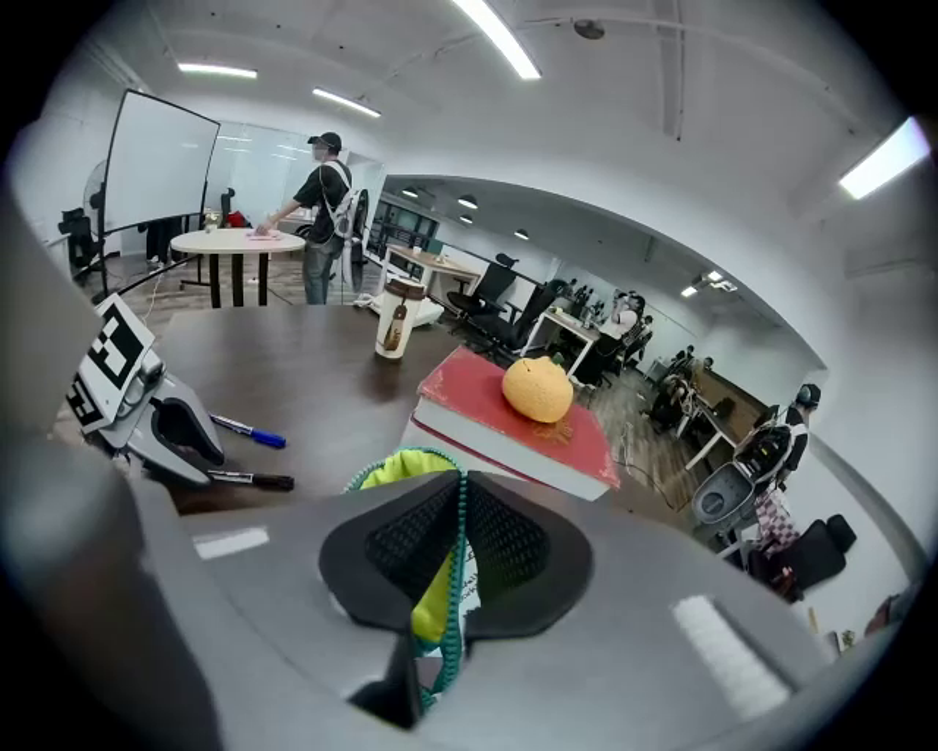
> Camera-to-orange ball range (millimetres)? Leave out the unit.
267
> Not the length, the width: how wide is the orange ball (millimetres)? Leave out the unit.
97
